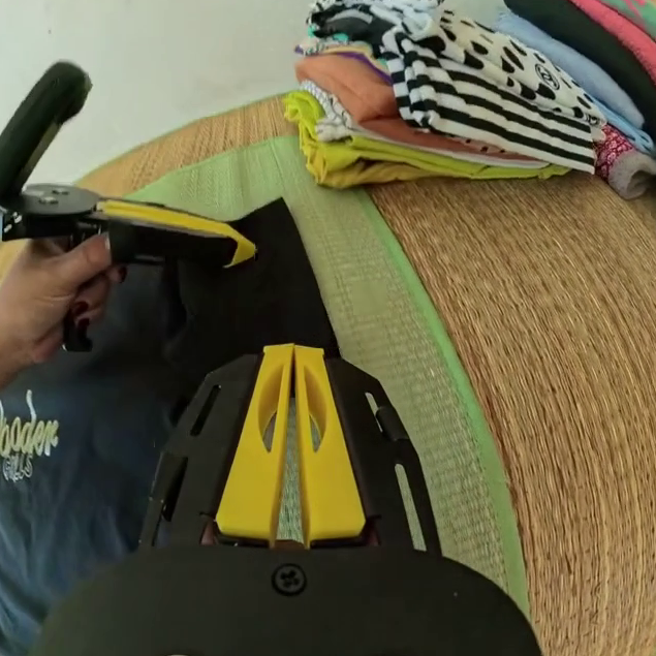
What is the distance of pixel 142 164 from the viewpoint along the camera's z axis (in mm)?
434

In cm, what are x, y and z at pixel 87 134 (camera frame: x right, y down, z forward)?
(-51.3, -45.4, 42.1)

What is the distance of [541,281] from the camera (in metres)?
0.210

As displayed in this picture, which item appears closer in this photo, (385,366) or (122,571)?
(122,571)

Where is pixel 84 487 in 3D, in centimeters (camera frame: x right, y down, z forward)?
(-19.6, 12.7, 15.7)

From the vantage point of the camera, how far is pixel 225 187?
0.325 m

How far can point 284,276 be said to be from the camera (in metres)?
0.230

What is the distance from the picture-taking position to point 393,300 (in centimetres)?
21.4

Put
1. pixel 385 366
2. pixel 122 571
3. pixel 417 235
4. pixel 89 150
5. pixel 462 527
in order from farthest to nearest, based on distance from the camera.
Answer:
1. pixel 89 150
2. pixel 417 235
3. pixel 385 366
4. pixel 462 527
5. pixel 122 571

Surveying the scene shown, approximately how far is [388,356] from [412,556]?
0.150 m

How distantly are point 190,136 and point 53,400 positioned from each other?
0.510 meters

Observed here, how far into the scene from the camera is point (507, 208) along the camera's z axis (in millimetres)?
260

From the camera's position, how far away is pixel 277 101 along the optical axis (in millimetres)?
474

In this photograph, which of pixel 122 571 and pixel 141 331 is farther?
pixel 141 331

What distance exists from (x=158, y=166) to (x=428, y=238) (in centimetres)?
46.0

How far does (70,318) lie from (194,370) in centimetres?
10.3

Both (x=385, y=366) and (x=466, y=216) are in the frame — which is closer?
(x=385, y=366)

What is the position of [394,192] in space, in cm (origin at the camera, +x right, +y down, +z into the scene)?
(7.1, -14.1, 28.5)

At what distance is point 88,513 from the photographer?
0.145m

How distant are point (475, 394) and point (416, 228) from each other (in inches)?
6.04

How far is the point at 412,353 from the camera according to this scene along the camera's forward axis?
19.1cm

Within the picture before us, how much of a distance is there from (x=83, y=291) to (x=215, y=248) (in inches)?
4.03

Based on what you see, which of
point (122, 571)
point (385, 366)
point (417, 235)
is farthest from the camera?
point (417, 235)
